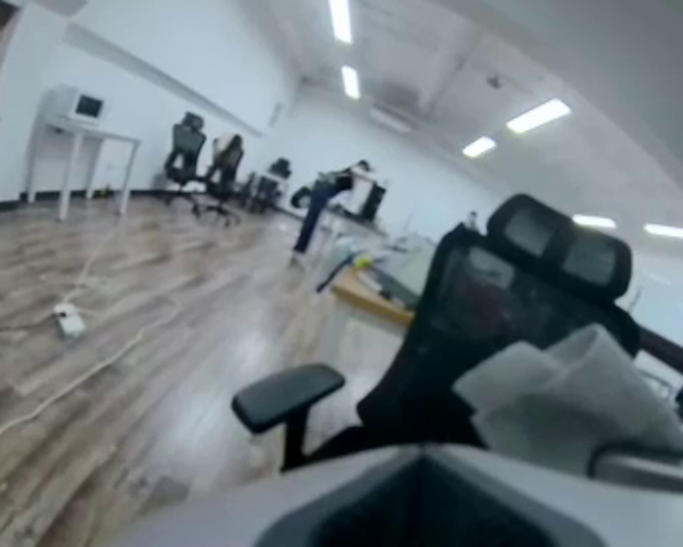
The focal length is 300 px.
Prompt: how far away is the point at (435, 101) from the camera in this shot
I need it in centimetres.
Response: Somewhere near 464.6 cm.

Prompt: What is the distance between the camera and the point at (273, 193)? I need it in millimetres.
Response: Estimated at 5976 mm.

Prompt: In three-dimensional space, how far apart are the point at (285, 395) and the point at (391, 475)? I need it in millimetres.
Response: Just about 416 mm.

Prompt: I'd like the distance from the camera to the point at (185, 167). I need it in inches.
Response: 148.4 in from the camera.

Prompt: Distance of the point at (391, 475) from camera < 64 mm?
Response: no

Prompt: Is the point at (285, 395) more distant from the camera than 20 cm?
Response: yes

